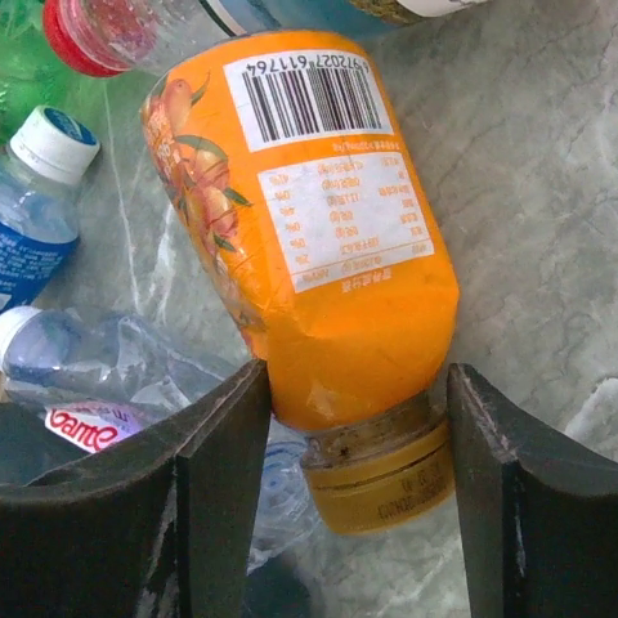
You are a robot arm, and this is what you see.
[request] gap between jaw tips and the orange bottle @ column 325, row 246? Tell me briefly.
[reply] Measured at the fingertips, my distance to the orange bottle @ column 325, row 246 is 4.5 centimetres.
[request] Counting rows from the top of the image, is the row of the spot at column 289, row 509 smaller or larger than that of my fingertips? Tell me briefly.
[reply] The row number is larger for the spot at column 289, row 509.
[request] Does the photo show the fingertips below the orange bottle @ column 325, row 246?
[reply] Yes.
